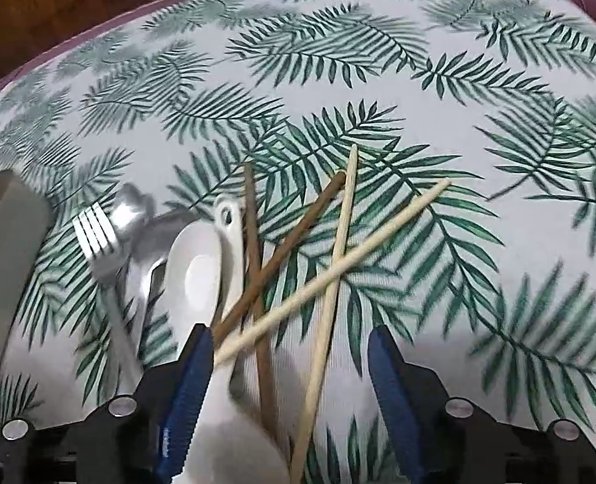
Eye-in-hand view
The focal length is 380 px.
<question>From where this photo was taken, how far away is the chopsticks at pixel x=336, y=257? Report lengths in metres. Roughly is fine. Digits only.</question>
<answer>0.19</answer>
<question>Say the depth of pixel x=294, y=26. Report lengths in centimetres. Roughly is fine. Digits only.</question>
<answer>36</answer>
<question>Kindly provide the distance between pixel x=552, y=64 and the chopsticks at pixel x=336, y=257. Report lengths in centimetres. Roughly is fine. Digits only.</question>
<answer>26</answer>
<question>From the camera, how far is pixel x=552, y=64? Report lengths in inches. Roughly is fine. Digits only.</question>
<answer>9</answer>
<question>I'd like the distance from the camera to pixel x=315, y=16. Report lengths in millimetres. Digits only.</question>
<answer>362</answer>
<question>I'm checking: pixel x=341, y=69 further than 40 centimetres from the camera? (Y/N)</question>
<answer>N</answer>
